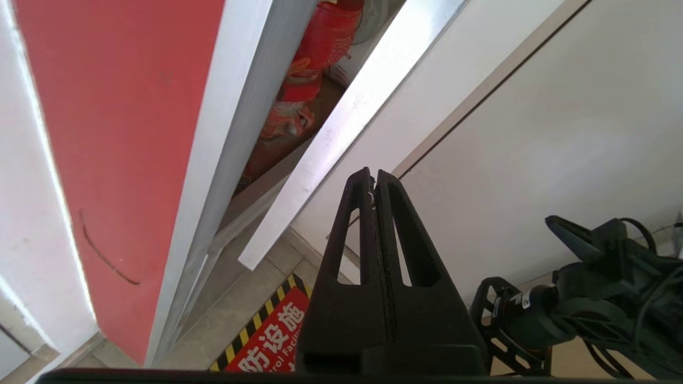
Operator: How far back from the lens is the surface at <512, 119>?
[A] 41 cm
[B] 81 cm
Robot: B
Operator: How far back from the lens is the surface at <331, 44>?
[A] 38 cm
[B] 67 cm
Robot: A
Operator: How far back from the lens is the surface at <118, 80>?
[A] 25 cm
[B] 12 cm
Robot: A
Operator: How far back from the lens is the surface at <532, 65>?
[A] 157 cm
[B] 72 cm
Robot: B
